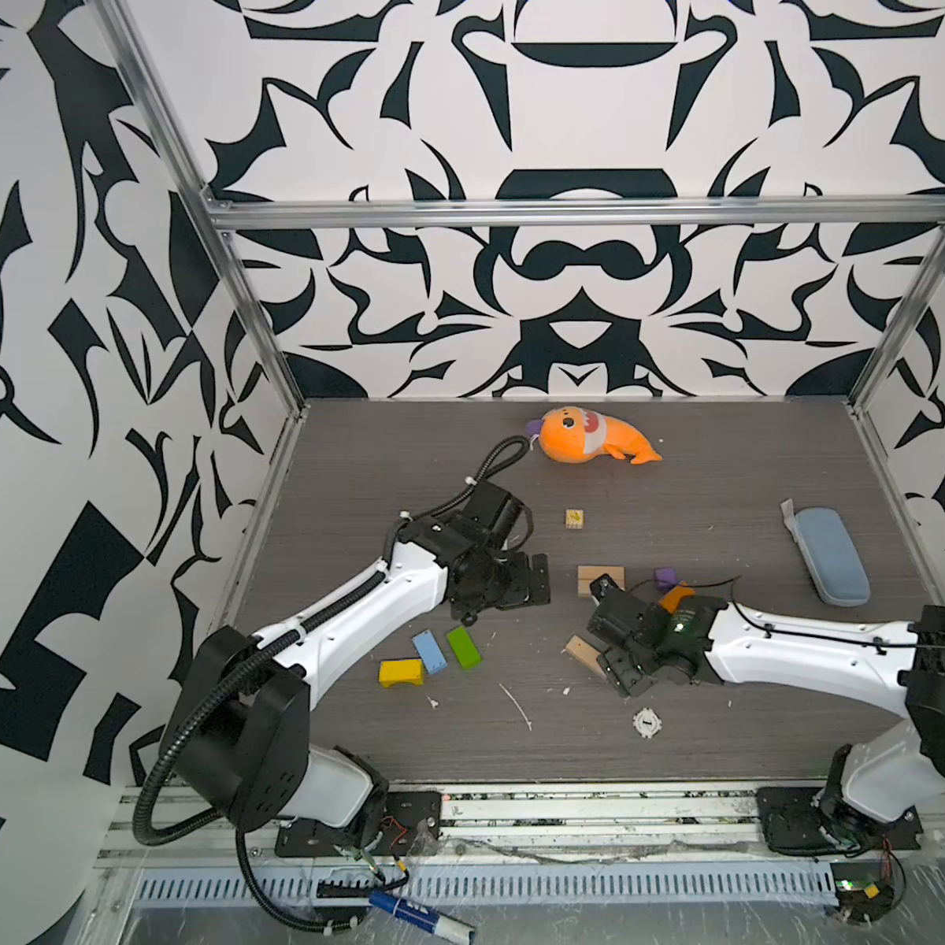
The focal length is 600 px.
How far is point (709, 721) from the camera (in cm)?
83.3
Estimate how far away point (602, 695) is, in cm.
86.0
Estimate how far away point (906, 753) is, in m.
0.538
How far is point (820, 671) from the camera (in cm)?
50.9
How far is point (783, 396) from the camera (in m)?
1.278
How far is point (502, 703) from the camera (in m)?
0.855
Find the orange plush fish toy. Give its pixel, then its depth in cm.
(564, 435), 107.3 cm
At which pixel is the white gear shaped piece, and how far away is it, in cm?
(646, 721), 83.3 cm
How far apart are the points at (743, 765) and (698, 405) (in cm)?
70.1
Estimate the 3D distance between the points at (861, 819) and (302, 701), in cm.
58.5
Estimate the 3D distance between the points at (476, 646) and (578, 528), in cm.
26.6
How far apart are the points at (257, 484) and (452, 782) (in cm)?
69.3
